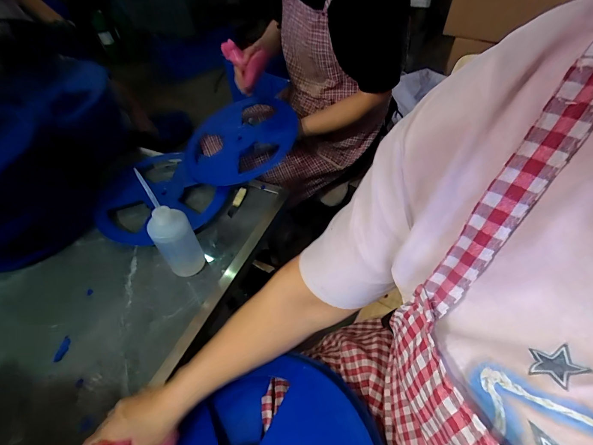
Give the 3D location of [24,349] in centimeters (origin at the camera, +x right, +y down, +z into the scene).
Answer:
(-48.4, 22.6, 55.1)

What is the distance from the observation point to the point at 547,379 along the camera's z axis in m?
0.16

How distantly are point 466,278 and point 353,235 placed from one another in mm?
95

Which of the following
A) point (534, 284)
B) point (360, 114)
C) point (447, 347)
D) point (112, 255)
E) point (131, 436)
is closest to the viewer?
point (534, 284)

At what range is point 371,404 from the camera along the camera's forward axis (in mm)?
389

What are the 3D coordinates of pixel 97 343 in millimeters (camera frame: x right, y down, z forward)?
(-364, 221, 567)

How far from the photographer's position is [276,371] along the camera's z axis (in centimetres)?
43.1

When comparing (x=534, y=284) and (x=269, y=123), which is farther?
(x=269, y=123)

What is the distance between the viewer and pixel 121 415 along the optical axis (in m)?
0.38

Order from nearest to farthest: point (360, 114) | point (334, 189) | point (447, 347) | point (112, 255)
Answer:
point (447, 347)
point (112, 255)
point (360, 114)
point (334, 189)

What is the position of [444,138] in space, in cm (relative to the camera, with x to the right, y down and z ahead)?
(9.1, -5.2, 19.1)

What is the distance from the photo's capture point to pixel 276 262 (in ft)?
3.31

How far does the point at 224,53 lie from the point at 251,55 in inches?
2.74

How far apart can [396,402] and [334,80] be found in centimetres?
73.2

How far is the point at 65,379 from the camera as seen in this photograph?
20.82 inches

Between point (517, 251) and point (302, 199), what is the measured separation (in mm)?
845

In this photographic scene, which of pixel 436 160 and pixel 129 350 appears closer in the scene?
pixel 436 160

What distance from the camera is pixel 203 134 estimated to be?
35.38 inches

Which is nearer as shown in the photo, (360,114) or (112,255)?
(112,255)

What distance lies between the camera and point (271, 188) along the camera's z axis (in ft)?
2.65

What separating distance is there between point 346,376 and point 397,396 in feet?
0.28

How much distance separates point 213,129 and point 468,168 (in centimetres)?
83.2

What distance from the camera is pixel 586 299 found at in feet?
0.51
